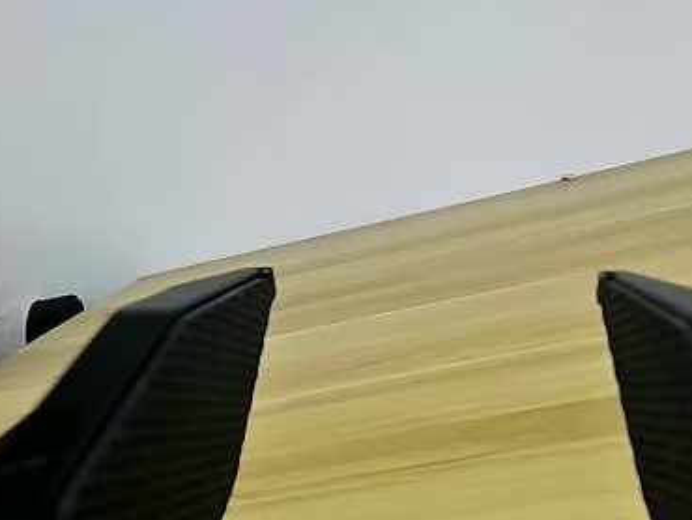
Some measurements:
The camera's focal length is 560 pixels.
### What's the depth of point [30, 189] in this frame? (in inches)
Point [30, 189] sits about 32.5 in away.

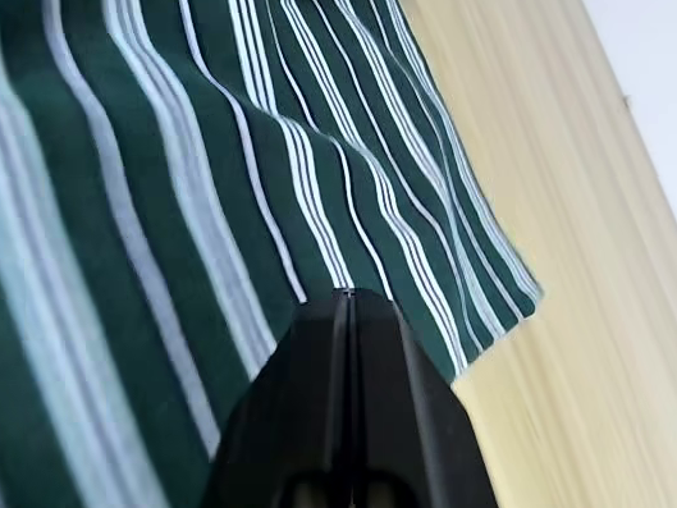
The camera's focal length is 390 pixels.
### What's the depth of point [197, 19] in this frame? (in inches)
Point [197, 19] sits about 5.3 in away.

